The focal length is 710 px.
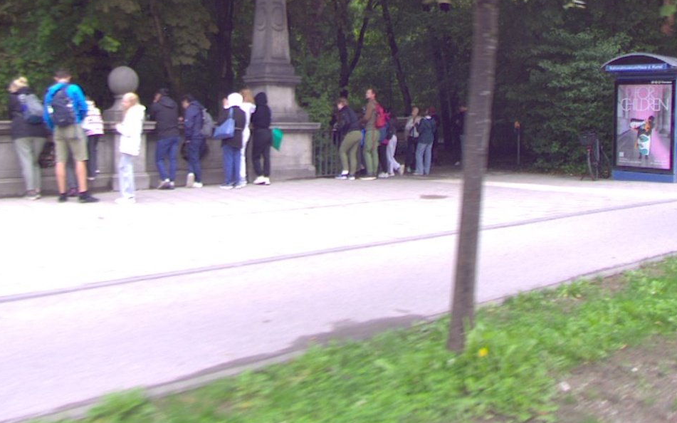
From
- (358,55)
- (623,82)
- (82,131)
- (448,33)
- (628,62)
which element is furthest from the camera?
(358,55)

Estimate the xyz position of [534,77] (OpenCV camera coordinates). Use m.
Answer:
(4.77, -3.13, 17.05)

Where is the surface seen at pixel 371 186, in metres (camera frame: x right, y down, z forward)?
(0.58, -0.43, 12.41)

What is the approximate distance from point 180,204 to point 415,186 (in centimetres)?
481

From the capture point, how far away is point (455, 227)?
7651 mm

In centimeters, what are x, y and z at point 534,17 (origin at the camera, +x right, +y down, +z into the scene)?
(493, -468, 1745)

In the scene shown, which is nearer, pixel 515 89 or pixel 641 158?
pixel 641 158

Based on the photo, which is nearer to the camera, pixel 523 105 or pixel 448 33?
pixel 523 105

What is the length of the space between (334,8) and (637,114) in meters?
6.93

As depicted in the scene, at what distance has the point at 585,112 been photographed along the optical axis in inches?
661

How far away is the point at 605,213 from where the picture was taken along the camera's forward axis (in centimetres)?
909

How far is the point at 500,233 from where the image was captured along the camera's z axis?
24.6 feet

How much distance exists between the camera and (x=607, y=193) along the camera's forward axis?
11596mm

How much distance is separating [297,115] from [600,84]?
753 centimetres

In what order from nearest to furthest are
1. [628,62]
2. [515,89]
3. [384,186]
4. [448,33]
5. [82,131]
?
[82,131] → [384,186] → [628,62] → [515,89] → [448,33]

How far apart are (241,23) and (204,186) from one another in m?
6.78

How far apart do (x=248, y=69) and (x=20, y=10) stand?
6750 mm

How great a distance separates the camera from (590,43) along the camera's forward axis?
17294mm

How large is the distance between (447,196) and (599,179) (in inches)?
205

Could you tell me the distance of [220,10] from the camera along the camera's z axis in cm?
1661

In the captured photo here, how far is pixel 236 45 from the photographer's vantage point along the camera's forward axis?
19.4 metres

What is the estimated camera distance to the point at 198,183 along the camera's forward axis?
11.8 m

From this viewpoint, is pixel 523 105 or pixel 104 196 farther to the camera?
pixel 523 105
